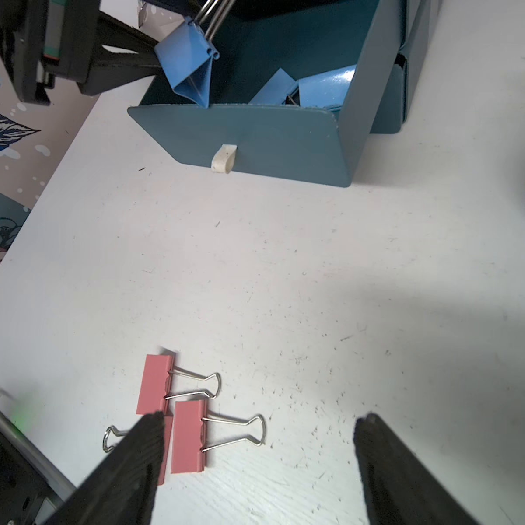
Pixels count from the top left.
the blue clip at (187, 53) real width	3.4 centimeters
distance from camera to the pink binder clip at (190, 411)	26.0 centimeters
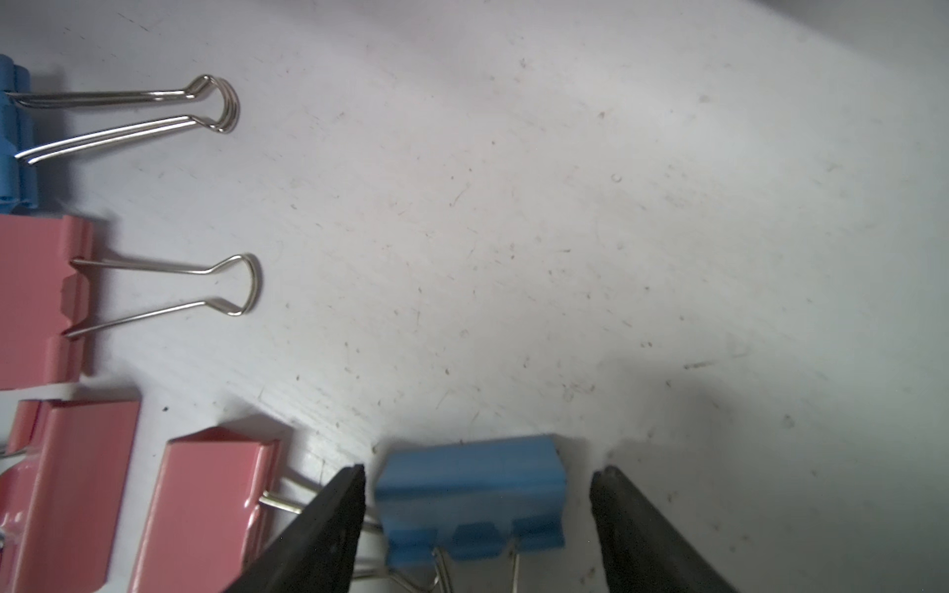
distance from camera to the blue clip at (462, 499)	8.9 centimeters
